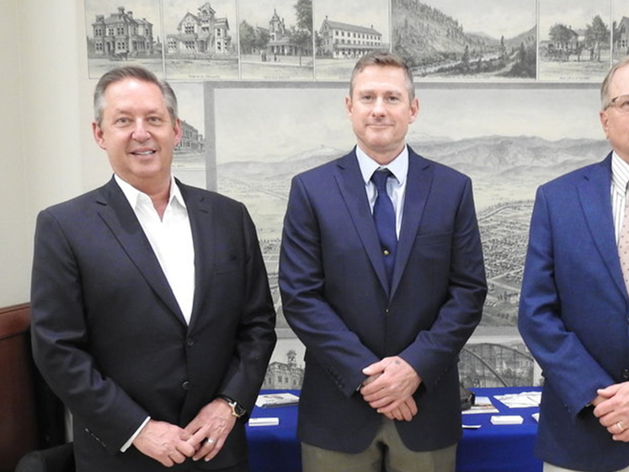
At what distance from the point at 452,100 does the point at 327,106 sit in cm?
62

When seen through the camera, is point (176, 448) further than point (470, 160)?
No

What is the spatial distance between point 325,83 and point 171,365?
5.36ft

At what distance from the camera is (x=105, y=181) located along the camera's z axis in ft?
10.2

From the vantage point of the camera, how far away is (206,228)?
1.95 metres

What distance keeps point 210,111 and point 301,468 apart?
5.60 feet

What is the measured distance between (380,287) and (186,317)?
0.60 metres

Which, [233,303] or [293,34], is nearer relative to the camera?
[233,303]

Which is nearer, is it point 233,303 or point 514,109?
point 233,303

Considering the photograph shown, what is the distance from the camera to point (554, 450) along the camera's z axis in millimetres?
1715

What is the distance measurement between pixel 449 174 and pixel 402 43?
1.14 m

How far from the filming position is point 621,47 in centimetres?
280

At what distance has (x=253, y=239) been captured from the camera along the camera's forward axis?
2080 mm

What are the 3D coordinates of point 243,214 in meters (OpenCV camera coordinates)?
(-0.24, -0.07, 2.09)

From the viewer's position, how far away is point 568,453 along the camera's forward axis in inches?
66.1

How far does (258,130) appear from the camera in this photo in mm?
2978

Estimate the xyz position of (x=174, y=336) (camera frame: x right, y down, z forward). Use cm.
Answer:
(-41, 30, 185)

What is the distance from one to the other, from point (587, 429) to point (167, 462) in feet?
4.03

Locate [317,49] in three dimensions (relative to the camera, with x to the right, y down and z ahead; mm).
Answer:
(17, -908, 2923)

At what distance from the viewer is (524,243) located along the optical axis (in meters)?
2.93

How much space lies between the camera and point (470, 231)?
196 cm
